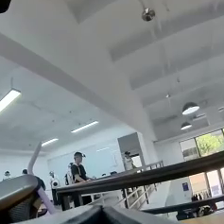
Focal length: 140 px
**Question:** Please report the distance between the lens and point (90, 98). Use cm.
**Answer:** 221.4 cm

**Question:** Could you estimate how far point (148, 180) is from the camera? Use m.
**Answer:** 0.763 m

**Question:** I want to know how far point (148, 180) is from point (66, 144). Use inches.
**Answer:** 240.8 in

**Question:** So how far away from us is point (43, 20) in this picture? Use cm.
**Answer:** 151.0 cm

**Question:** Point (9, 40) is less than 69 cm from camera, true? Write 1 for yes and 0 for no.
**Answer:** 0

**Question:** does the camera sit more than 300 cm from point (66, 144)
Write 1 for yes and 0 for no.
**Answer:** 1

